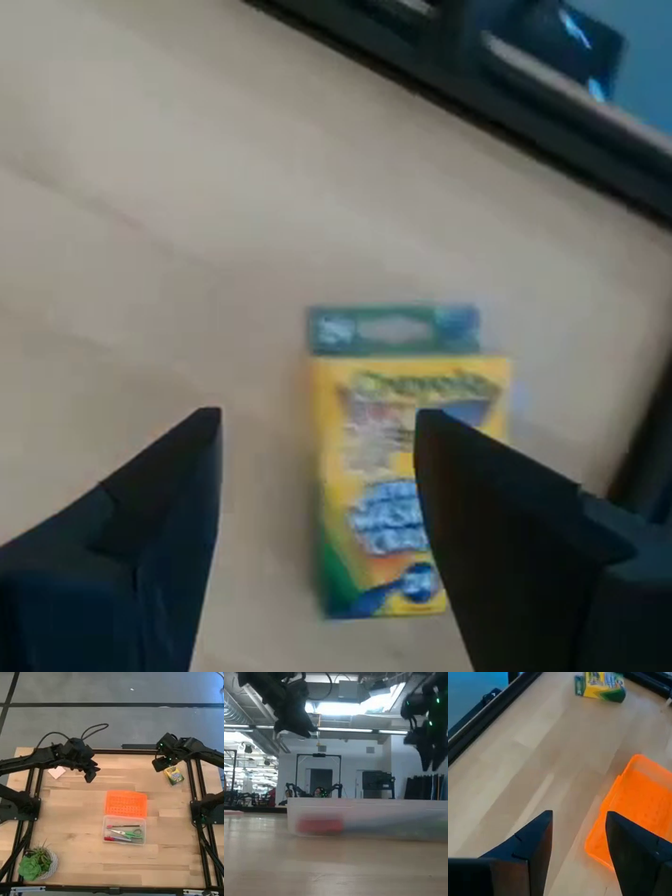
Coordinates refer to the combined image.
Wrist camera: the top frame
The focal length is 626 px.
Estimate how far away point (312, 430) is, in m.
0.25
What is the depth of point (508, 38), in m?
0.23
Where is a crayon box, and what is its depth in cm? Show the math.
Location: (395, 463)
Opposite edges: (407, 306), (418, 616)
Size in the image = √((418 − 407)² + (616 − 306)²) = 310 px
Real size ≈ 11.8 cm
Distance = focal length × real size / size in the image = 626 × 11.8 / 310 = 23.8 cm
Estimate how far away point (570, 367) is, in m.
0.26
